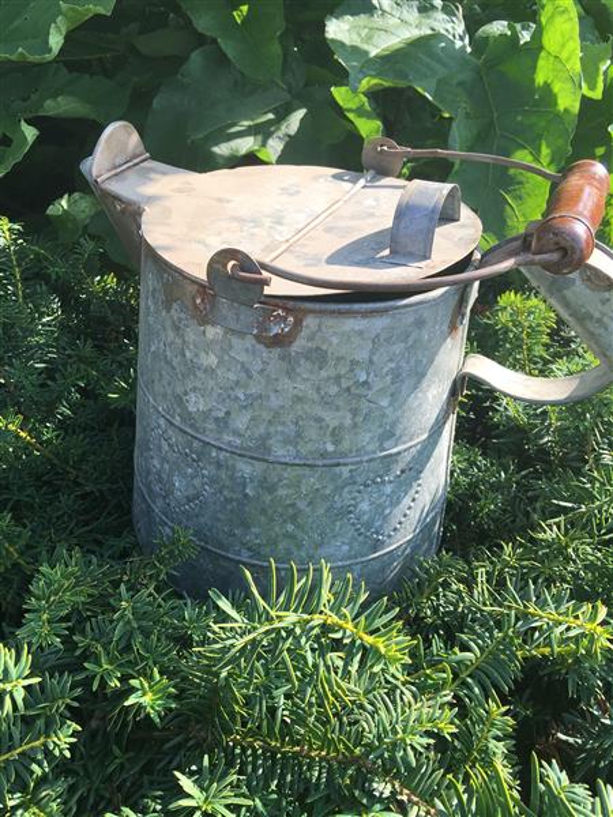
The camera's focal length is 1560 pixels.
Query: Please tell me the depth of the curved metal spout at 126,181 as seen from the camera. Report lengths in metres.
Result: 1.027 m
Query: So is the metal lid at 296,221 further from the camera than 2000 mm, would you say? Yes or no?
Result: no
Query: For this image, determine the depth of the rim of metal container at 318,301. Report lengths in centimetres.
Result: 90.4 cm
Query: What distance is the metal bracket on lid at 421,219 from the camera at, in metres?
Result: 0.905 m
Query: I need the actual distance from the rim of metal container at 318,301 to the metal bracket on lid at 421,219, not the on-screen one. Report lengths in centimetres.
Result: 7.7 cm
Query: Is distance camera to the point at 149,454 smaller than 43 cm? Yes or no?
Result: no
